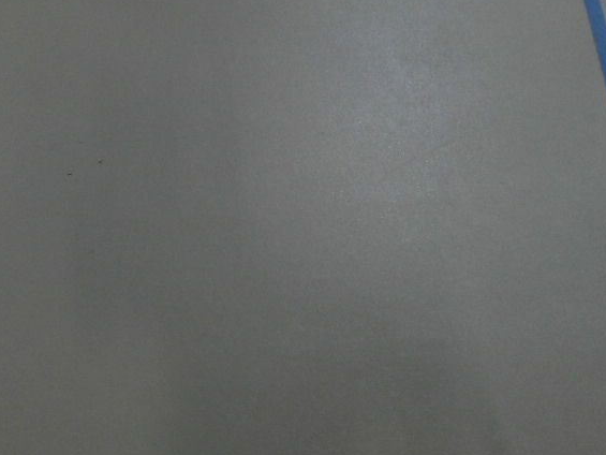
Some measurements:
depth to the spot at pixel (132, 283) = 27 centimetres
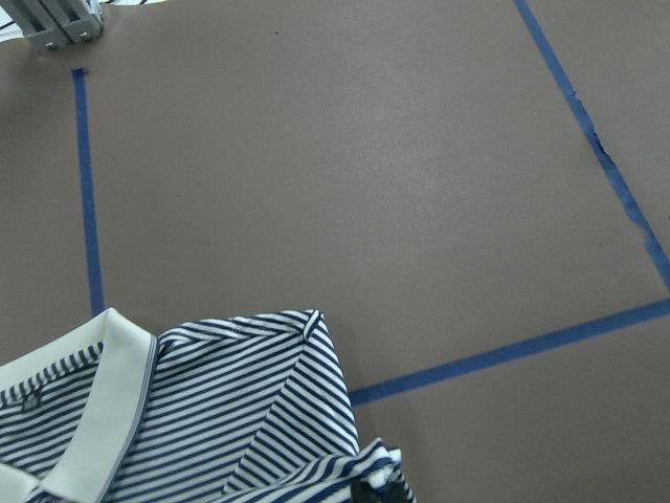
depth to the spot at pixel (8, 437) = 33 centimetres
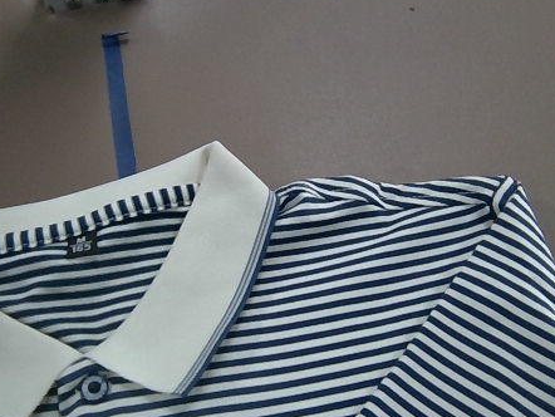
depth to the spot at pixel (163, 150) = 31 centimetres
